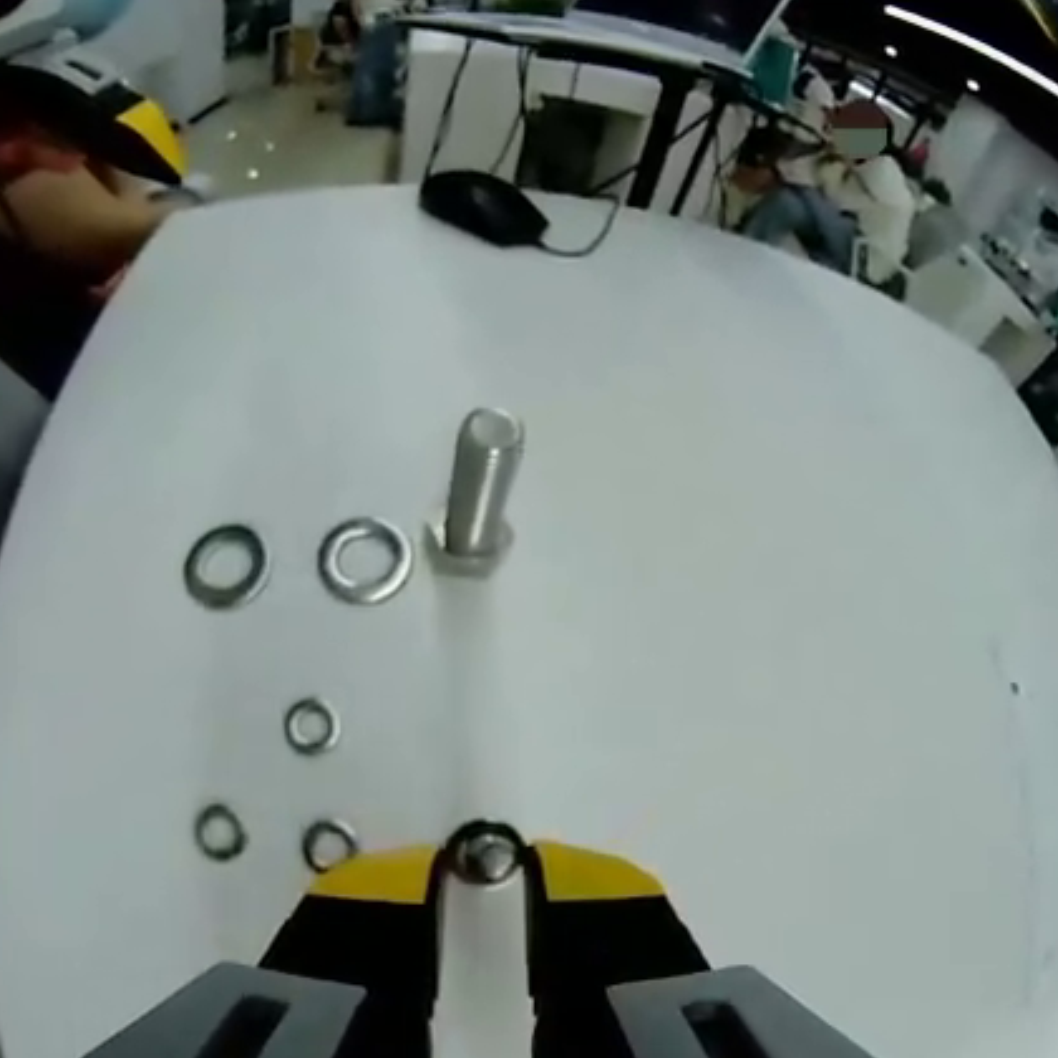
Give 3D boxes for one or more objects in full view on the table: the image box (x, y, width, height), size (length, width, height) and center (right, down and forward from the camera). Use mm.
silver metal bolt: [428, 408, 96, 169], [29, 20, 67], [-17, -8, 177] mm

